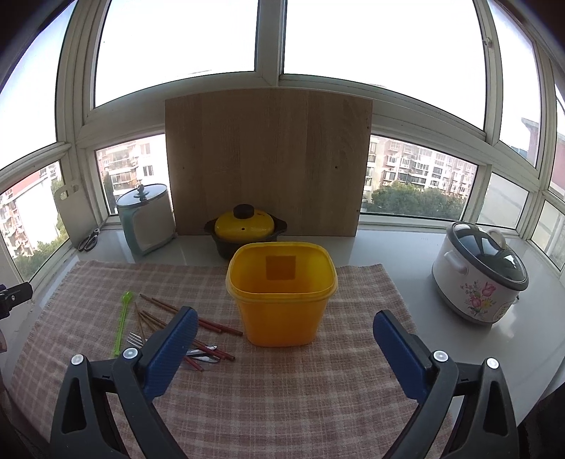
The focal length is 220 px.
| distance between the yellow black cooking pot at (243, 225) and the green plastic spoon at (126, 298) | 326 mm. |
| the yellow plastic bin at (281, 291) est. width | 126 mm. |
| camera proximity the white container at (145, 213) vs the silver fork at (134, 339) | The silver fork. |
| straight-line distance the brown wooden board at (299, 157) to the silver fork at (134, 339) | 561 mm. |
